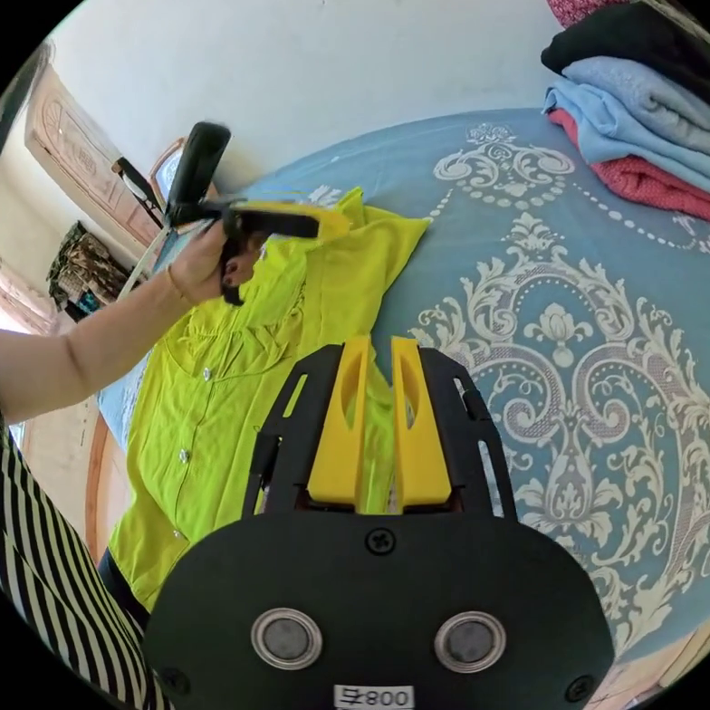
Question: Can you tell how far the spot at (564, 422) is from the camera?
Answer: 14.6 centimeters, roughly.

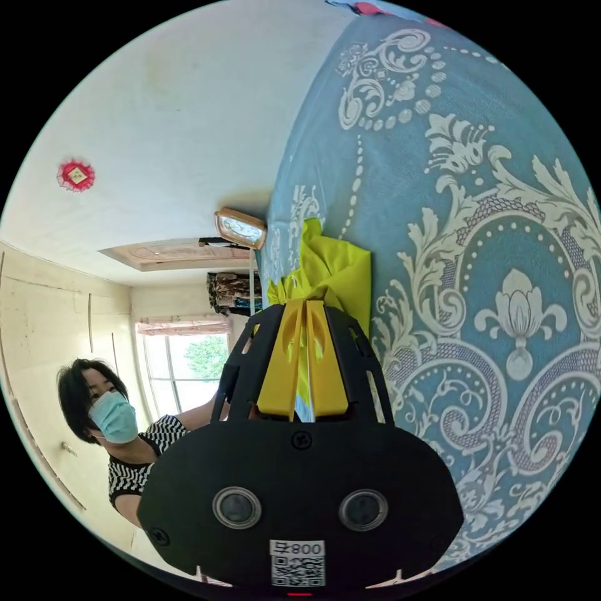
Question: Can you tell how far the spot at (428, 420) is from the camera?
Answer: 10.2 centimeters, roughly.

